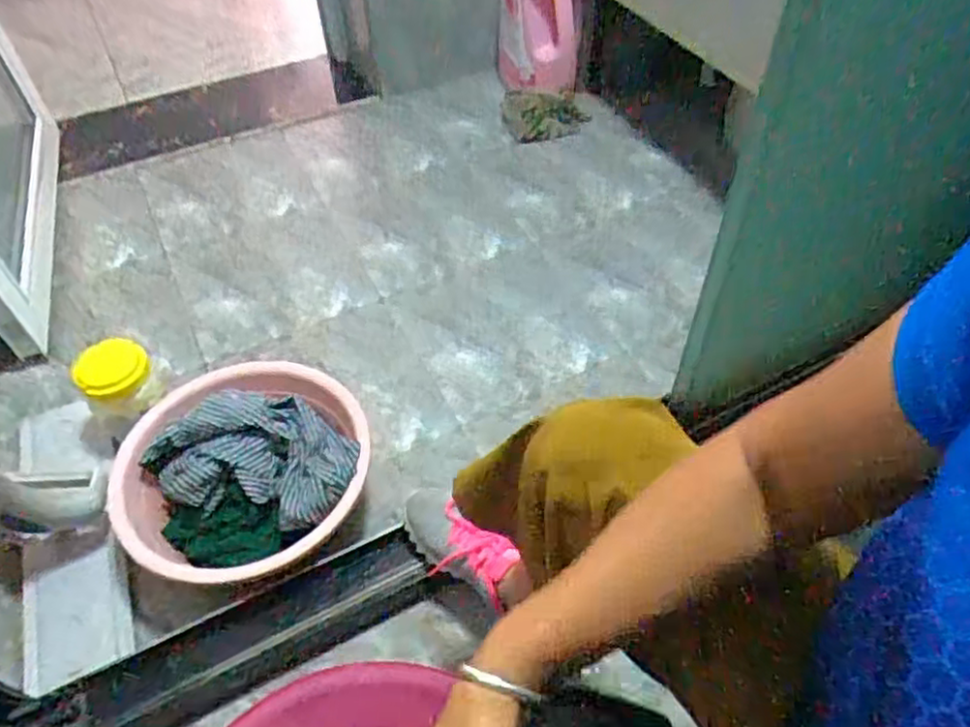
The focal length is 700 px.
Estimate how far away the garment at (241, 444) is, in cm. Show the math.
Opposite edges: (156, 435), (350, 483)
Actual size ≈ 25.2 cm
Size in pixels = √((350 − 156)² + (483 − 435)²) = 200 px
Distance = focal length × actual size / size in pixels = 700 × 25.2 / 200 = 88.2 cm
